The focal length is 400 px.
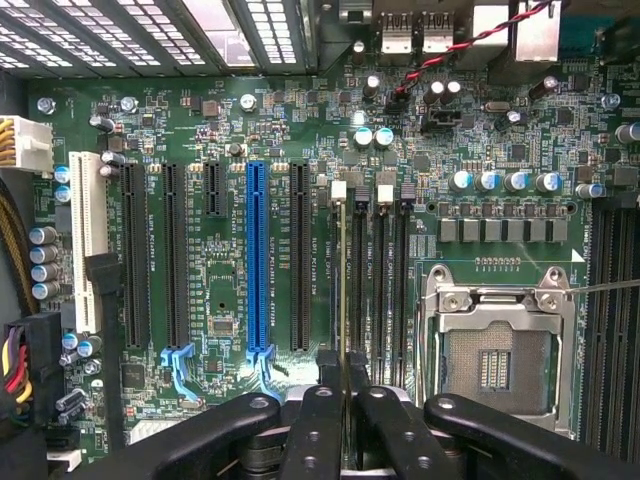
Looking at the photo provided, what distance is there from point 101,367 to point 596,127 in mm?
272

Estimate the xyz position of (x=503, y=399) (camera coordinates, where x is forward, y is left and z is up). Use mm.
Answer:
(192, -91, -76)

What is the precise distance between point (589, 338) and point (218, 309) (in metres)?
0.184

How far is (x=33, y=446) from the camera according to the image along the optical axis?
0.174 m

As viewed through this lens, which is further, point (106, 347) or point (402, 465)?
point (106, 347)

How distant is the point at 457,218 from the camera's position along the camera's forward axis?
0.190m

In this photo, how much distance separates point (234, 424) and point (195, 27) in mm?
135

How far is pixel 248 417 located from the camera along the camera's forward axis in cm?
9.4

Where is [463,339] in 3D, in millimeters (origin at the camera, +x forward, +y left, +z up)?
(191, -70, -46)

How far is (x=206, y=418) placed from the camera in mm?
93

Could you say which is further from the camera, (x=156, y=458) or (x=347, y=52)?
(x=347, y=52)

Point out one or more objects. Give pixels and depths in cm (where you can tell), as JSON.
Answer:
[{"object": "motherboard", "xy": [221, 251], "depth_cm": 19.5}, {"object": "ram", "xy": [342, 281]}]

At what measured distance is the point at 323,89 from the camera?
18.8 cm

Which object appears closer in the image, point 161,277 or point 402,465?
point 402,465

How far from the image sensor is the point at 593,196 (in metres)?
0.180

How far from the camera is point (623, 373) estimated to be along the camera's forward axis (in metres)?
0.191

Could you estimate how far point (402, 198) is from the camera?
0.562 feet

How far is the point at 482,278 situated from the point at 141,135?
0.181 meters
